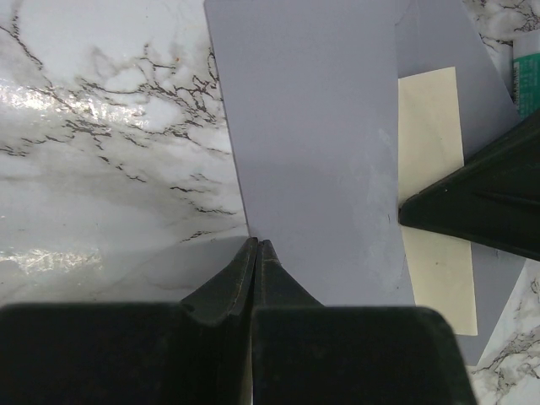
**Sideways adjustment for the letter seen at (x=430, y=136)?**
9.2 centimetres to the right.

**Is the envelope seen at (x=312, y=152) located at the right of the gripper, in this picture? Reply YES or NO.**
YES.

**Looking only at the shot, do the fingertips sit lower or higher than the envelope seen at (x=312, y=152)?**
Lower.

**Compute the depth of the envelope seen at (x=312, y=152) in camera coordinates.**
15.8 centimetres.

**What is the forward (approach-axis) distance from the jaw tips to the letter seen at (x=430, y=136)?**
6.1 centimetres.

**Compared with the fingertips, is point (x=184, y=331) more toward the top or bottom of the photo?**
Bottom.

